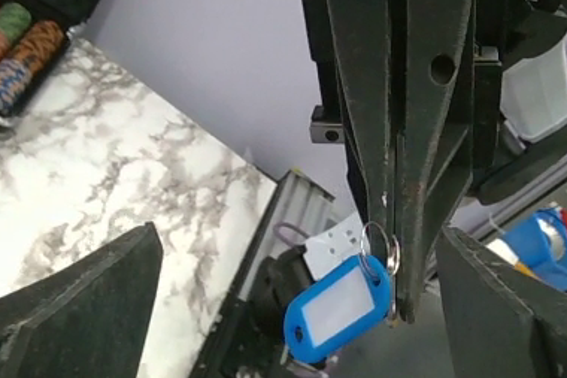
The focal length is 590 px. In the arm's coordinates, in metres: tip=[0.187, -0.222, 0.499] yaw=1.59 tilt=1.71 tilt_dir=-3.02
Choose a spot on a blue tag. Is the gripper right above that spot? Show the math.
Blue tag: at (345, 302)
Going straight down, the gripper lands: below the picture
Error right in the picture ≈ 0.034 m
Error up in the picture ≈ 0.010 m
Picture right, in the arm's axes = (cos(yaw), sin(yaw)) = (cos(1.59), sin(1.59)) = (-0.019, 1.000)
Picture up, in the arm's axes = (-sin(yaw), cos(yaw)) = (-1.000, -0.019)
Move = error right * picture right + error up * picture up = 0.034 * (-0.019, 1.000) + 0.010 * (-1.000, -0.019) = (-0.011, 0.034) m
New position = tip + move = (0.187, -0.222) + (-0.011, 0.034) = (0.176, -0.188) m
Distance to move = sqrt((-0.011)^2 + 0.034^2) = 0.036 m
Lined up (within 0.02 m)? 0.036 >= 0.02, so no
